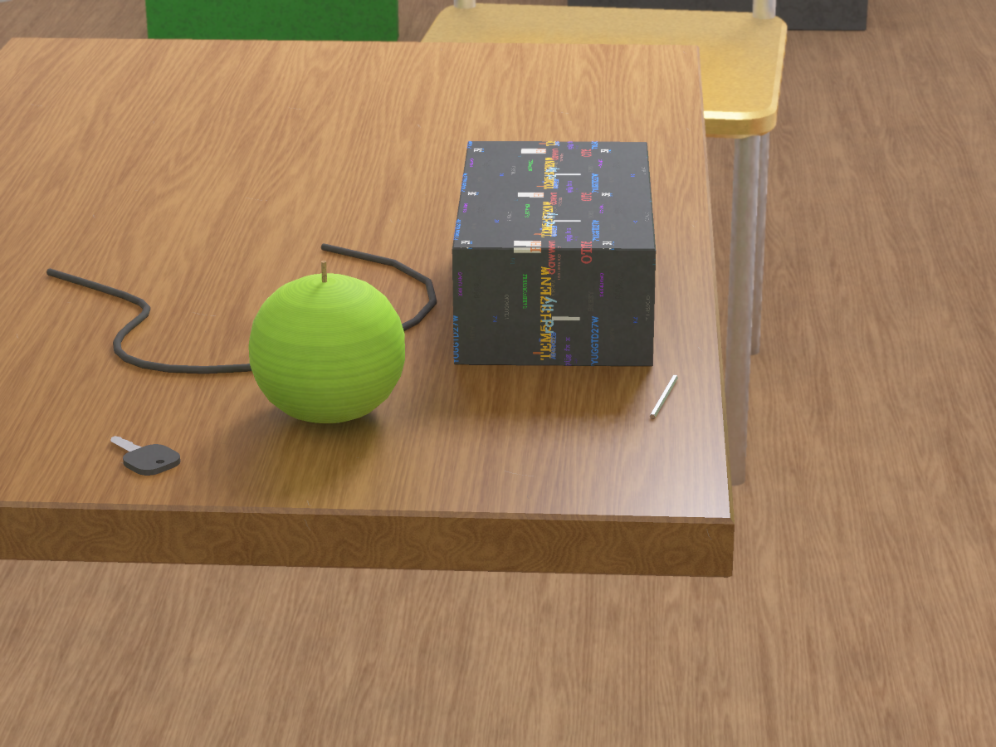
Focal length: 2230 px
Query: Pick the nearer of pixel (324, 346) and pixel (582, 183).
(A) pixel (582, 183)
(B) pixel (324, 346)
Result: B
Query: How far back from the lens is the box at (554, 255)?
(A) 61 cm
(B) 358 cm
(C) 110 cm
(D) 198 cm
Result: C
Query: Is the key at (146, 456) located more distant from the camera compared to pixel (580, 145)?
(A) No
(B) Yes
Result: A
Query: If you stretched a string from pixel (612, 268) straight to the key at (146, 456), how long would it be?
(A) 103 cm
(B) 50 cm
(C) 25 cm
Result: C
Query: Give me the depth of pixel (678, 383).
(A) 111 cm
(B) 368 cm
(C) 202 cm
Result: A
Query: Pixel (433, 705) vs pixel (458, 248): how much deeper into the scene is the first?
(A) 225 cm
(B) 55 cm
(C) 112 cm
Result: C
